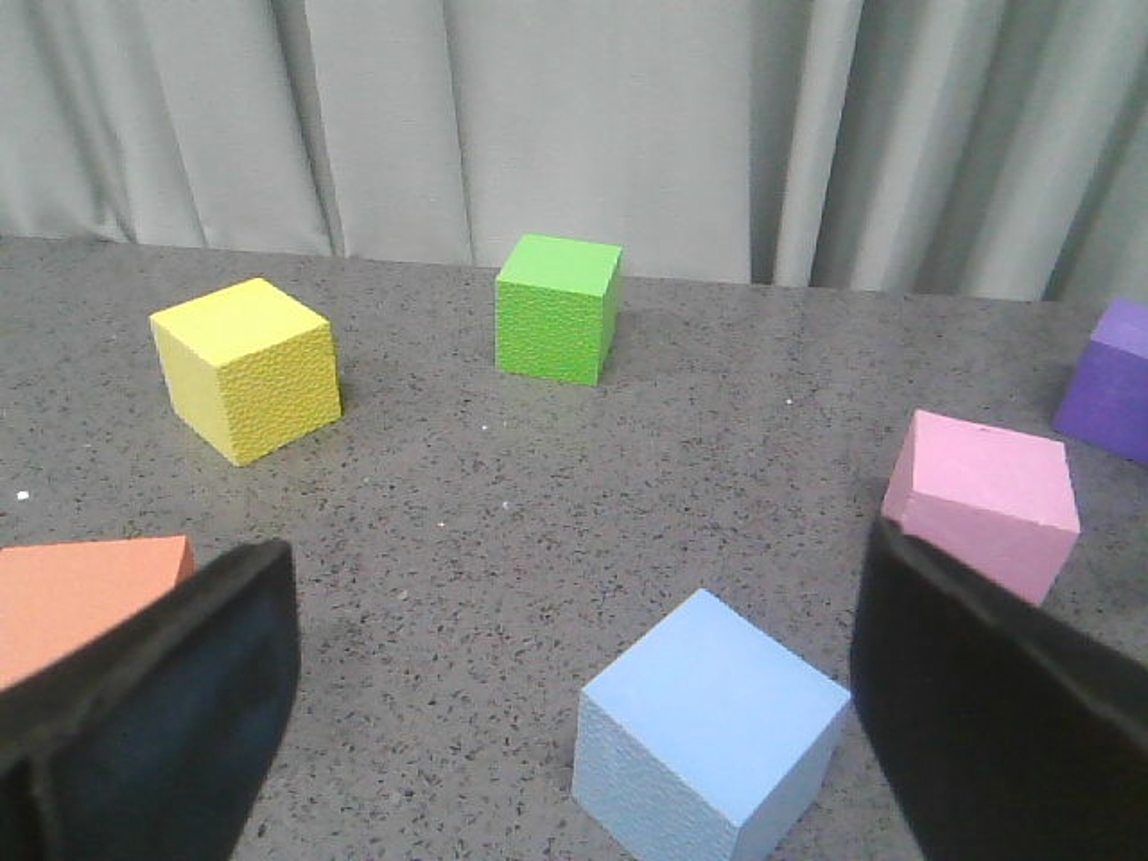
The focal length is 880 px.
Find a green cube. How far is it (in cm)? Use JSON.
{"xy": [560, 286], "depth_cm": 47.5}
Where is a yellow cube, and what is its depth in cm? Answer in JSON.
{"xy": [244, 350], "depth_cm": 40.8}
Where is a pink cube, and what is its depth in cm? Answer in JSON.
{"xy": [982, 492], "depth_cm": 35.5}
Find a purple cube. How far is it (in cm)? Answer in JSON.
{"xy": [1102, 413], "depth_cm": 47.3}
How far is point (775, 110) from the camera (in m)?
0.573
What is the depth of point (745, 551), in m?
0.405
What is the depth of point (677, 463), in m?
0.453
